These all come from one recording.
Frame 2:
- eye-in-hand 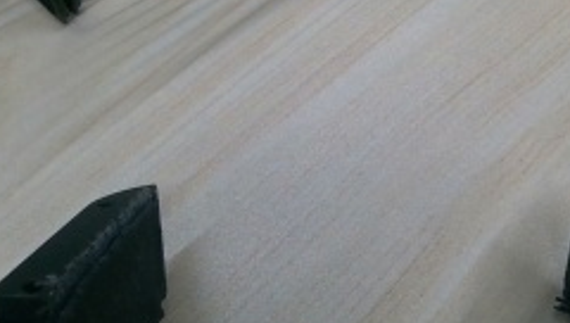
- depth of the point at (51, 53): 140 mm.
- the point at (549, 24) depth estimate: 136 mm.
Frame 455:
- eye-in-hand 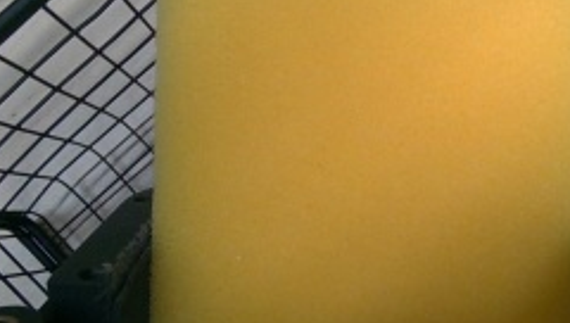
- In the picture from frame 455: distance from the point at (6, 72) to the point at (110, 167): 48 mm.
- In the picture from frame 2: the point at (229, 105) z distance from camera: 129 mm.
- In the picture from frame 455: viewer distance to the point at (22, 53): 176 mm.
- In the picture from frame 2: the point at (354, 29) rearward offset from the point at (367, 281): 34 mm.
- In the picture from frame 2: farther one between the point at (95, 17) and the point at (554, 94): The point at (95, 17).
